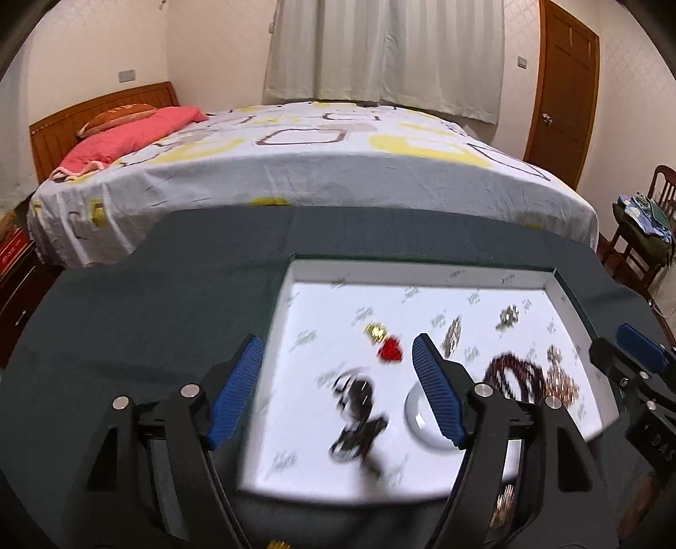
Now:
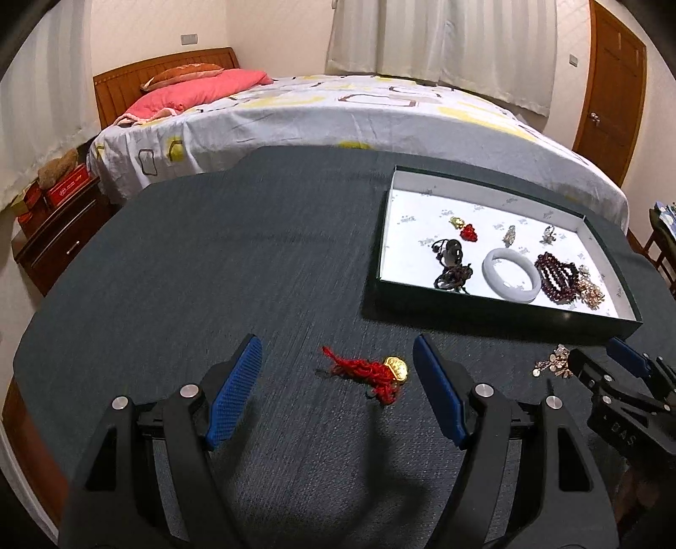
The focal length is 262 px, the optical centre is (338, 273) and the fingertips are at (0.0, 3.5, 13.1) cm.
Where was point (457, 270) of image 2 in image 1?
[361, 431]
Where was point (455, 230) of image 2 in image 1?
[372, 347]
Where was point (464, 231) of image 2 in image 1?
[384, 348]
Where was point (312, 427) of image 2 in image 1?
out of view
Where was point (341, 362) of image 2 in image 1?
out of view
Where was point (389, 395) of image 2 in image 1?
out of view
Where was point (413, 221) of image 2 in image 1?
[314, 341]
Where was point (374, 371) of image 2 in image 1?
out of view
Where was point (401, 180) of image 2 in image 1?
[302, 271]
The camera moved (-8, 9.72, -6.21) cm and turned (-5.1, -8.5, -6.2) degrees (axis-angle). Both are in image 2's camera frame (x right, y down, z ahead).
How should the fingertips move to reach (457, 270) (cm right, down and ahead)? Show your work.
Same point in image 1: (361, 431)
Lens distortion: too large to triangulate
Depth: about 21.9 cm
Right of the camera: about 10.8 cm
Down from the camera: about -0.3 cm
From the fingertips = (right, down, depth) - fingertips = (10.8, -0.3, 21.9) - (0.0, 3.5, 13.1) = (10.8, -3.8, 8.8) cm
Between the fingers? no
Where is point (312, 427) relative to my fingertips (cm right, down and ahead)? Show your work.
Same point in image 1: out of view, so can't triangulate
Depth: about 14.2 cm
Right of the camera: about -1.6 cm
Down from the camera: about 9.6 cm
From the fingertips = (right, down, depth) - fingertips = (-1.6, 9.6, 14.2) - (0.0, 3.5, 13.1) = (-1.6, 6.1, 1.1) cm
Between the fingers? no
